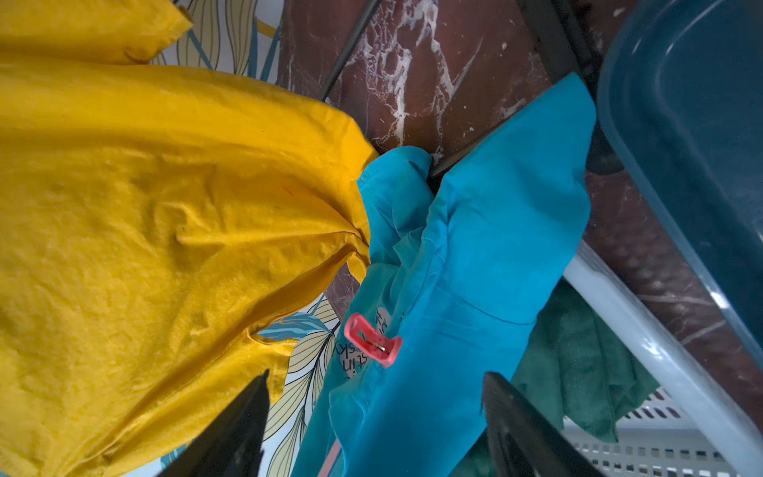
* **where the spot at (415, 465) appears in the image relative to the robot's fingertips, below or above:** below
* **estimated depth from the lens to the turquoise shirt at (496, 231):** 17.4cm
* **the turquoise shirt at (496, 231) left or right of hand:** right
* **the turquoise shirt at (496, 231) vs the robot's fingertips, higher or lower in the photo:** higher
